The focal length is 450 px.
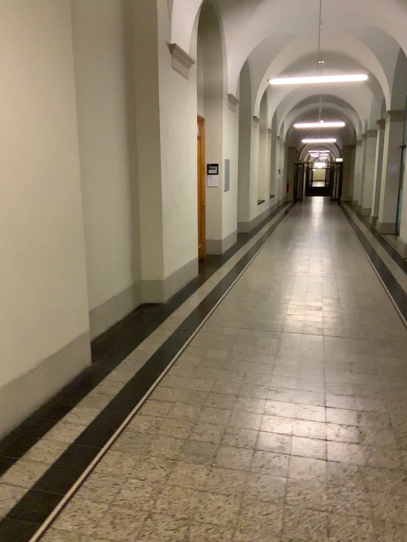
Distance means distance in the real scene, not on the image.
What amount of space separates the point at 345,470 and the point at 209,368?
57.2 inches

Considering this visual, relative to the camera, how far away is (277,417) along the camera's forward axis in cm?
291

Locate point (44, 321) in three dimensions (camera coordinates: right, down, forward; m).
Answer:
(-1.08, 0.39, 3.07)

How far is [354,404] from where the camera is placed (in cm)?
305

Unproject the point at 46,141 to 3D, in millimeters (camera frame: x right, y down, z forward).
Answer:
(-1029, -813, 2969)

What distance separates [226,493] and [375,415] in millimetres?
1225

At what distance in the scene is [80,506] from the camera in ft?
6.98

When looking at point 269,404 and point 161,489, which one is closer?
point 161,489

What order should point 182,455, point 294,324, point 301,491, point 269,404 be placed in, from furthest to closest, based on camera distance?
point 294,324 > point 269,404 > point 182,455 > point 301,491

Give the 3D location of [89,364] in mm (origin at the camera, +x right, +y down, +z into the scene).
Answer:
(-937, 818, 3713)

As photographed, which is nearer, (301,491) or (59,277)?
(301,491)

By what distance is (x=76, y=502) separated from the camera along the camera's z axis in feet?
7.09

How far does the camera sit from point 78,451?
2.56 metres

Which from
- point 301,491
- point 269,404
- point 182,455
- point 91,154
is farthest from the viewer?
point 91,154

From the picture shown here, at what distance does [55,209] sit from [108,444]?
5.22ft

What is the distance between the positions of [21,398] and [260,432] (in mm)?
1502

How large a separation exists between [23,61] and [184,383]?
2.42m

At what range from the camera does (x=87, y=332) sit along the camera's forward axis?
148 inches

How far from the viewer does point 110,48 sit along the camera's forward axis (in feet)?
14.3

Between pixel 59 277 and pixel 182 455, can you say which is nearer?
pixel 182 455

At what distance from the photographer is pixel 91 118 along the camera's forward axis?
13.5ft

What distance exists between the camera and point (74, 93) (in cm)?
329

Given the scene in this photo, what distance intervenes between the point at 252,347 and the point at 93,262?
1669 mm
